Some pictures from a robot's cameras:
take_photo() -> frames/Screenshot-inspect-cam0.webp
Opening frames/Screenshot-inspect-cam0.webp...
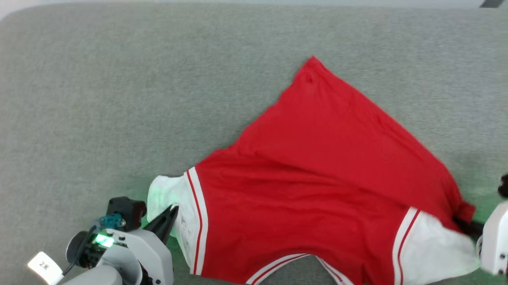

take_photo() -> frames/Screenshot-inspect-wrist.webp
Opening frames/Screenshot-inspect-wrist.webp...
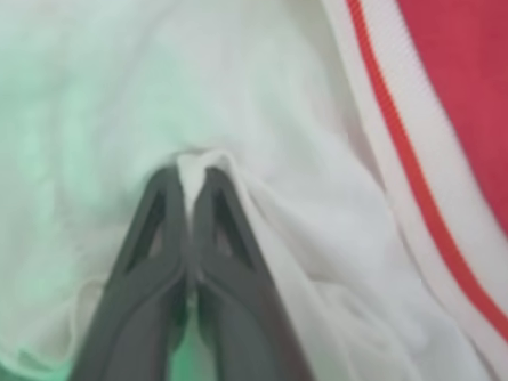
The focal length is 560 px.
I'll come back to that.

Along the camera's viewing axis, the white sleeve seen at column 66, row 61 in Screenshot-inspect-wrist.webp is 9 cm out.
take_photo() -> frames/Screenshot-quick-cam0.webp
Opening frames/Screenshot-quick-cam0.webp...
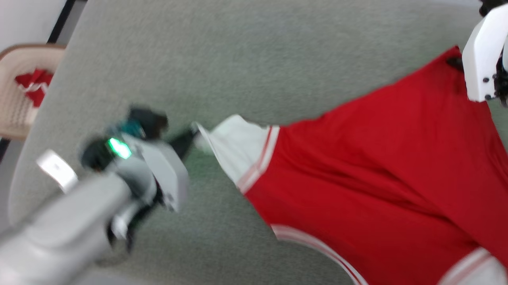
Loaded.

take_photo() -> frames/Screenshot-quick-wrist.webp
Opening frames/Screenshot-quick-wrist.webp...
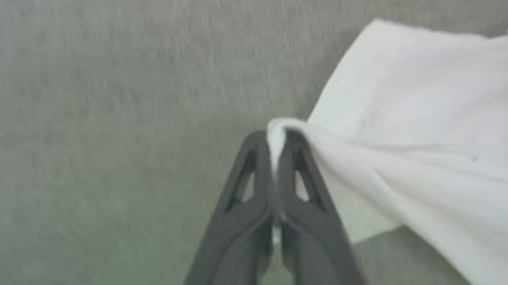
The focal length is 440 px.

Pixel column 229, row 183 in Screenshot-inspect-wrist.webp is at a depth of 9 cm.
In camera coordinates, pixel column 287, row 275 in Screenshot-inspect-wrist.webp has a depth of 10 cm.
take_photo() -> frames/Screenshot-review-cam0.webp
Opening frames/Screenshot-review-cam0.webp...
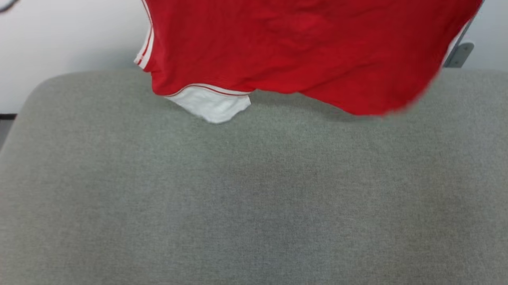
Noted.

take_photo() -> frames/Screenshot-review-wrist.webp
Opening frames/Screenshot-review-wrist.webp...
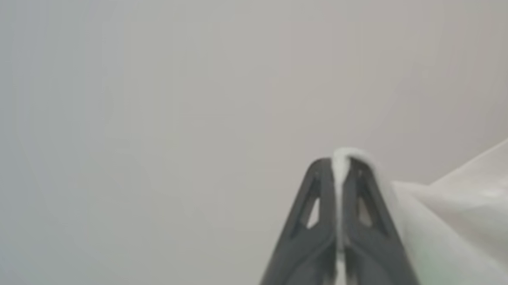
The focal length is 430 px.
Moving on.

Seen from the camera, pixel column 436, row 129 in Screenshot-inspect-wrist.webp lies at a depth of 10 cm.
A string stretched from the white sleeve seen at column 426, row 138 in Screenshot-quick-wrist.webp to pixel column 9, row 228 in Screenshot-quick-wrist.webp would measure 14 cm.
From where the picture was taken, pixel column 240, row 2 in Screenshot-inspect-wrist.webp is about 10 cm away.
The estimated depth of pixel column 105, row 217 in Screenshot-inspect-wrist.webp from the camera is 9 cm.
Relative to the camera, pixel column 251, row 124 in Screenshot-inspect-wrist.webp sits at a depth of 10 cm.
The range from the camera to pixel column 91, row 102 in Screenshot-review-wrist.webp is 43 cm.
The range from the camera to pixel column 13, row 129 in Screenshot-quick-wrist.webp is 16 cm.
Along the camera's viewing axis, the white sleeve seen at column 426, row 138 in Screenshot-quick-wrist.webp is 14 cm out.
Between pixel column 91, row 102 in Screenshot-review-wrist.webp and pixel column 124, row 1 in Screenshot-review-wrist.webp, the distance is 10 cm.
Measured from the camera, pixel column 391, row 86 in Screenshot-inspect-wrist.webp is 10 cm away.
